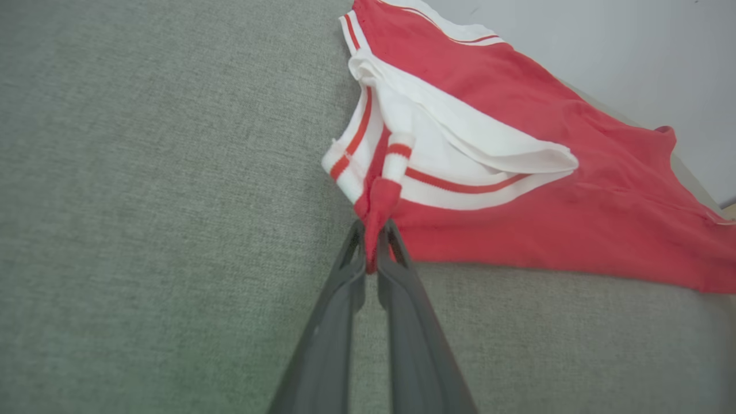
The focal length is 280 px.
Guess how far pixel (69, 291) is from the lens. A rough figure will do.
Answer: Pixel (69, 291) sits about 9 centimetres away.
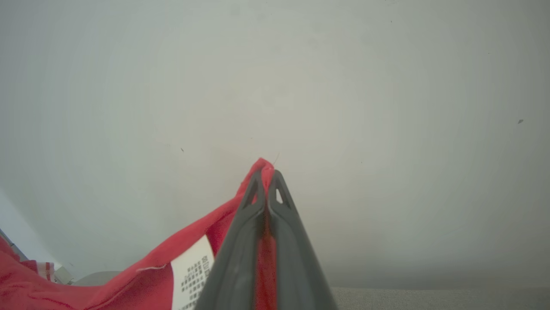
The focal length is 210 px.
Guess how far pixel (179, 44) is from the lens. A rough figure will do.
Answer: Pixel (179, 44) sits about 37 centimetres away.
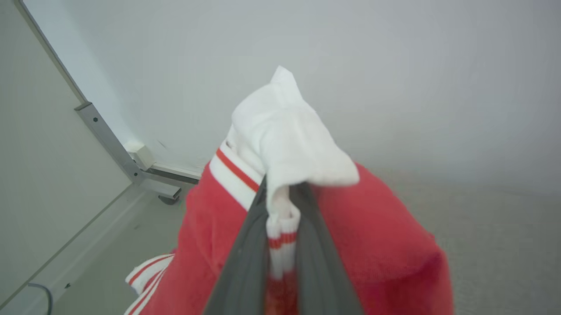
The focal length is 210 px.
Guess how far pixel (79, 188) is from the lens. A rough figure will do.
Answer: Pixel (79, 188) sits about 61 centimetres away.
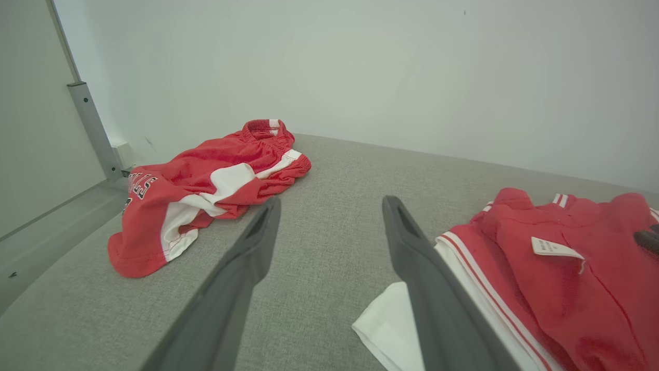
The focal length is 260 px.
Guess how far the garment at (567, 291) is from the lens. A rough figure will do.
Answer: The garment at (567, 291) sits about 18 centimetres away.
